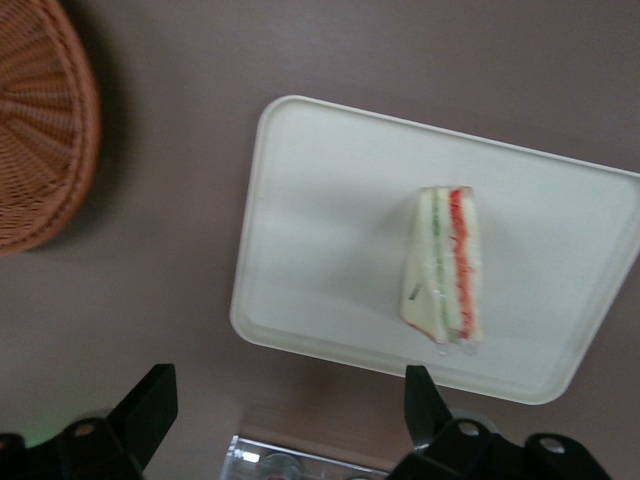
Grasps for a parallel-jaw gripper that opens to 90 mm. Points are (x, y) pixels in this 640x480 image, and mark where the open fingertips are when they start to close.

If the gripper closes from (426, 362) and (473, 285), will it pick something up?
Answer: No

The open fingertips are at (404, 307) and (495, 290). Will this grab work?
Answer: Yes

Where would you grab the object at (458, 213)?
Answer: [[398, 280], [499, 287]]

